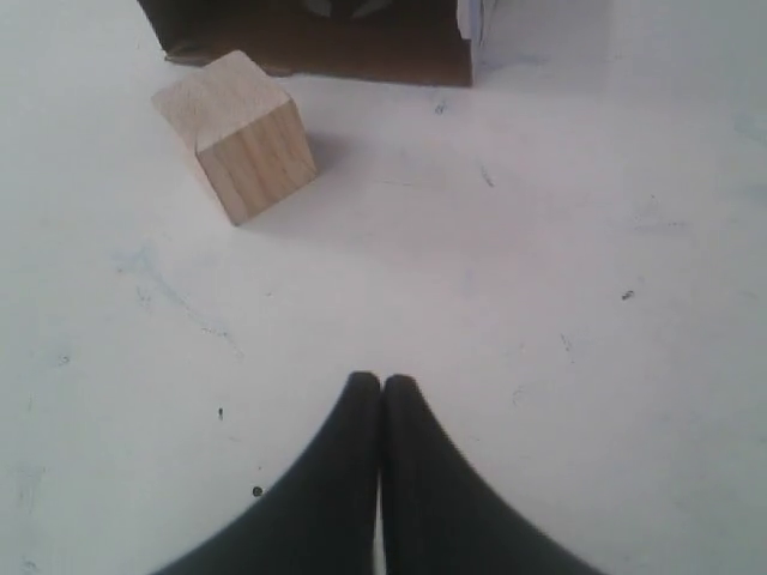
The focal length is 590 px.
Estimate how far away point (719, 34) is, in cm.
39.7
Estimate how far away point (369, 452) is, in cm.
8.7
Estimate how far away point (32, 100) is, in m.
0.44
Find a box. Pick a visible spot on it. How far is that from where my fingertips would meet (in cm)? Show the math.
Where the fingertips would meet: at (379, 419), depth ~ 12.0 cm
Box: at (416, 41), depth ~ 42.0 cm
Ahead = object depth - fingertip depth = 42.0 - 12.0 = 30.0 cm
Right of the fingertips ~ 2.5 cm
Down from the fingertips ~ -18.9 cm
Straight-line distance = sqrt(ahead**2 + right**2 + down**2) = sqrt(30.0**2 + 2.5**2 + (-18.9)**2) = 35.5 cm
